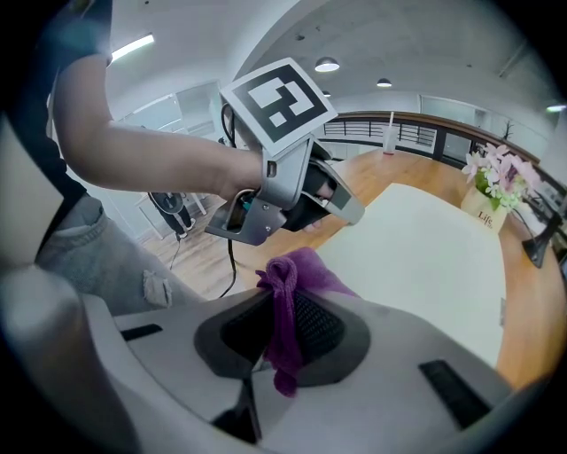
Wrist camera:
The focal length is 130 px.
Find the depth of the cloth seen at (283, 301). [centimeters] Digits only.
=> 9.7
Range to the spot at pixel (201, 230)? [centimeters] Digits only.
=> 205.4
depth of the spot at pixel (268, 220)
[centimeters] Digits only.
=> 12.2
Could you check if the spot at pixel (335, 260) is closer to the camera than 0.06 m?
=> no
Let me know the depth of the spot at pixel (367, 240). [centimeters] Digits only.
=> 14.5
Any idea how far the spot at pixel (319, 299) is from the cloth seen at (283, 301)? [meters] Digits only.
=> 0.031
